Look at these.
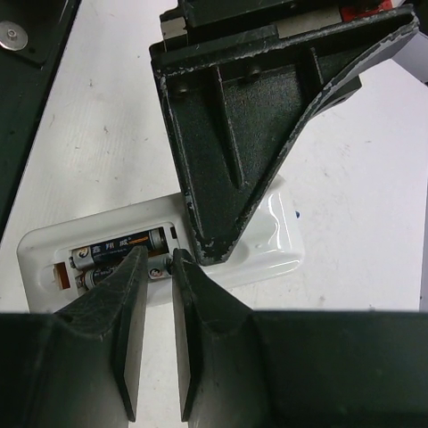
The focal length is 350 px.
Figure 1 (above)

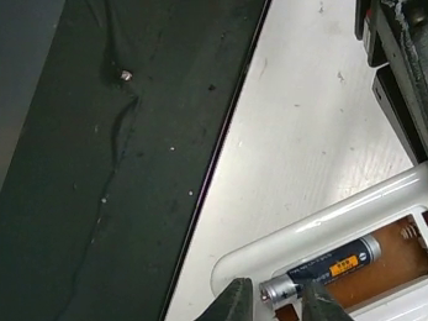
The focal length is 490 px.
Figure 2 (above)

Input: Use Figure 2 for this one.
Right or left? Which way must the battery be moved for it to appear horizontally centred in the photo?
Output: Left.
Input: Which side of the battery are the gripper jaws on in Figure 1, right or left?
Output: Right.
